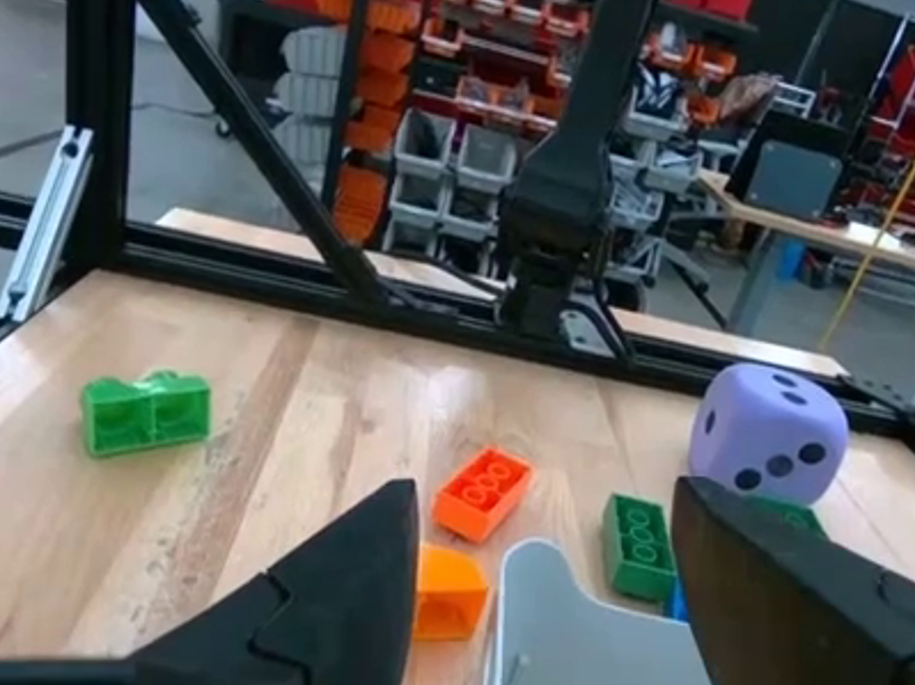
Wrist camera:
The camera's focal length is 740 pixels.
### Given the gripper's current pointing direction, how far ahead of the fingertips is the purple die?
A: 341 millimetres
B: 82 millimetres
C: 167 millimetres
A: 341 millimetres

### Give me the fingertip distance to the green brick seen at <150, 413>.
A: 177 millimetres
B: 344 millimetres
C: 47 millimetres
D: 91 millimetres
B: 344 millimetres

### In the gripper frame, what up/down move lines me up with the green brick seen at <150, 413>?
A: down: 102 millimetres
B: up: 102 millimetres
A: down: 102 millimetres

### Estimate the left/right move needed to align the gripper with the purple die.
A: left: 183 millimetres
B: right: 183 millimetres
B: right: 183 millimetres

